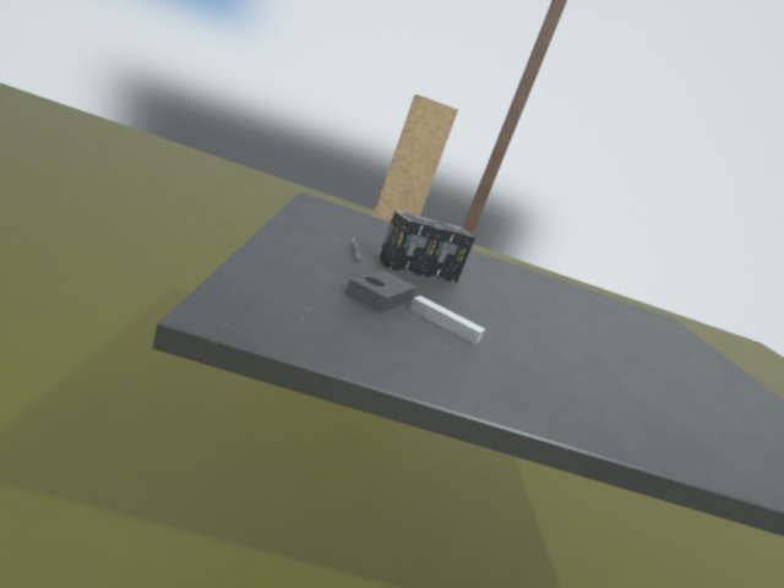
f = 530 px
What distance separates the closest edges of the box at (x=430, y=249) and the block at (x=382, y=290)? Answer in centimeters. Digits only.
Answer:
9
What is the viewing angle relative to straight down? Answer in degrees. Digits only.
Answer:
72
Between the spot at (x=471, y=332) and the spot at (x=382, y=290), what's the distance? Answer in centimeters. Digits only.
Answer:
13
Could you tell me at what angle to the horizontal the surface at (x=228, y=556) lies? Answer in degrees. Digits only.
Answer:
0
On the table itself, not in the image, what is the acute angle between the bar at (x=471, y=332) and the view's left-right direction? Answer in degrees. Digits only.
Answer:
30
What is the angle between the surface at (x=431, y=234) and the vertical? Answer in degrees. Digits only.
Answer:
0
